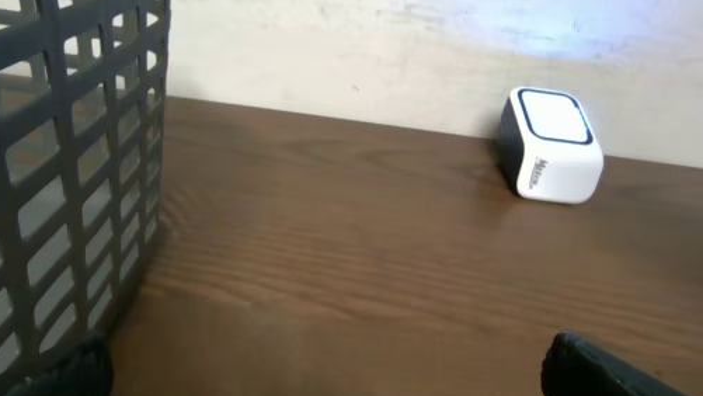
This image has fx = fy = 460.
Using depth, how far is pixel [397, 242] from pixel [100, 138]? 25.8 cm.
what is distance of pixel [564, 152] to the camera 47.1 cm.
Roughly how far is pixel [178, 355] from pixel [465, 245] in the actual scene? 25.8 cm.
